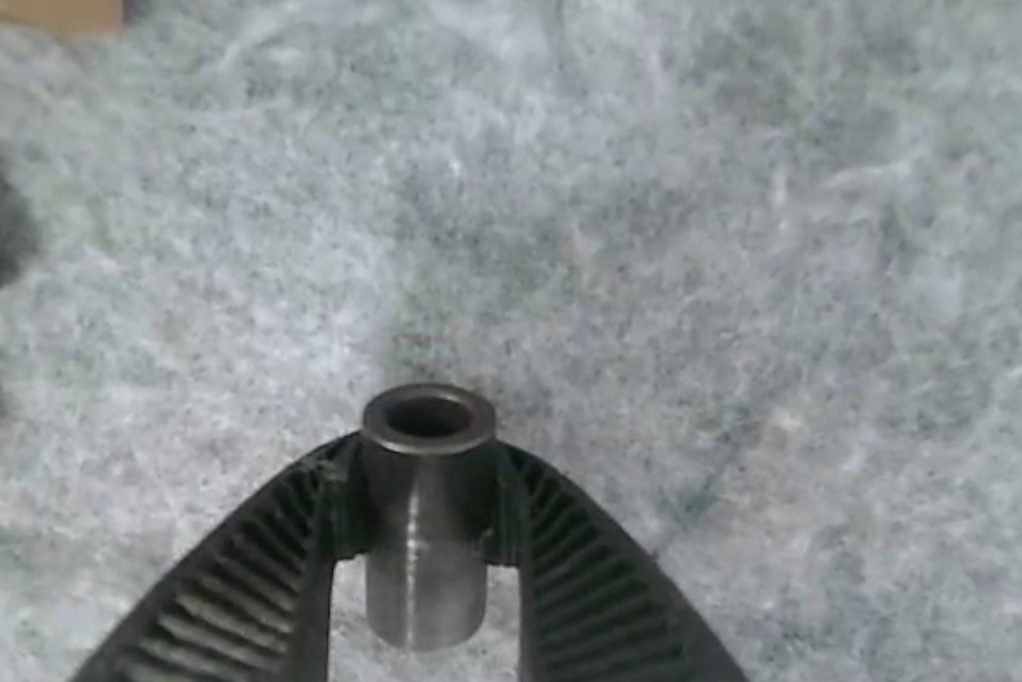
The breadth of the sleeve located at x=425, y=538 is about 0.017 meters.
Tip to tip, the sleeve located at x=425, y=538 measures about 0.039 meters.
